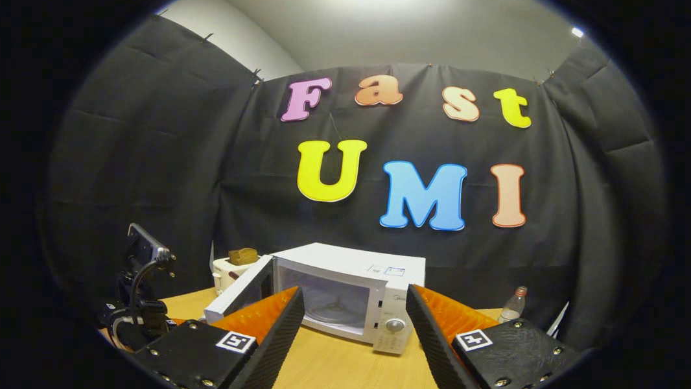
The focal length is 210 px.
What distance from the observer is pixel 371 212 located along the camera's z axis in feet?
2.816

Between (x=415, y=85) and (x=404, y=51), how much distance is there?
4.821 ft

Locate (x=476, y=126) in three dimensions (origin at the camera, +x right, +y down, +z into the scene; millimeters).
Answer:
(587, -360, 754)

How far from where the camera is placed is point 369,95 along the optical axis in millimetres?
973

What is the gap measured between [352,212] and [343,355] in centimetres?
63.7

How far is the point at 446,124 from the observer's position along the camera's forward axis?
31.74 inches

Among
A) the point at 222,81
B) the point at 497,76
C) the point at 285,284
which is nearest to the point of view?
the point at 285,284

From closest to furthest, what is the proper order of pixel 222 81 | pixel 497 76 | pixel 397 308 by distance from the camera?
1. pixel 397 308
2. pixel 497 76
3. pixel 222 81

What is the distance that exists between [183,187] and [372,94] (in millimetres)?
1242

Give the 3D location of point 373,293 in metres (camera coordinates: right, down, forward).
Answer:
(0.061, 0.248, 0.408)

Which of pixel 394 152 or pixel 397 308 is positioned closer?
pixel 397 308

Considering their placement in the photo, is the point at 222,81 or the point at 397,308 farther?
the point at 222,81

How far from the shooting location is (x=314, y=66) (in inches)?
90.16

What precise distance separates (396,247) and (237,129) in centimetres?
119.7

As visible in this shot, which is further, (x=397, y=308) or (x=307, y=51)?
(x=307, y=51)

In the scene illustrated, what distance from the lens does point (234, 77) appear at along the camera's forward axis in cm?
121.6

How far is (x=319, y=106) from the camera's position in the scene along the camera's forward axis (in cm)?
105.0

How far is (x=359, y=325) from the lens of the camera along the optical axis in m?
0.462

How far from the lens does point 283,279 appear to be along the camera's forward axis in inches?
21.39

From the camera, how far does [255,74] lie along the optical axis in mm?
1383

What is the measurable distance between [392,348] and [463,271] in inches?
19.06

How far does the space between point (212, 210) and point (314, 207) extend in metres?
0.621

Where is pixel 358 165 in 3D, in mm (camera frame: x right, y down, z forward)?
(59, -150, 914)
